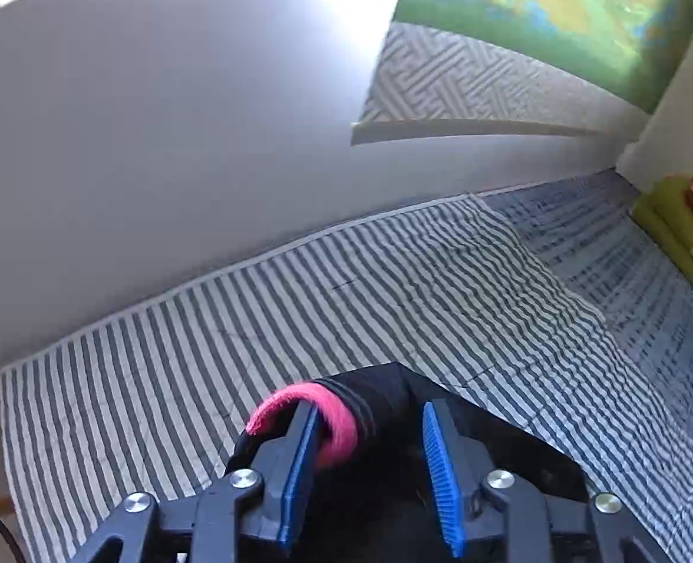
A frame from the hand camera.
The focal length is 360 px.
measured depth of the spot at pixel (238, 192) (centimetres) ... 44.7
the spot at pixel (663, 408) depth (from camera) (centimetres) ... 41.9
nearer item, the spot at pixel (249, 288) vs the spot at pixel (376, 5) ... spot at pixel (376, 5)
Distance (the spot at pixel (249, 288), the spot at pixel (238, 192)) (centimetres) ... 12.7
the spot at pixel (118, 479) range from camera (centimetres) ... 27.7
the spot at pixel (578, 348) camera distance (centimetres) ... 47.6
depth reading for the spot at pixel (266, 265) (centimetres) ... 50.0
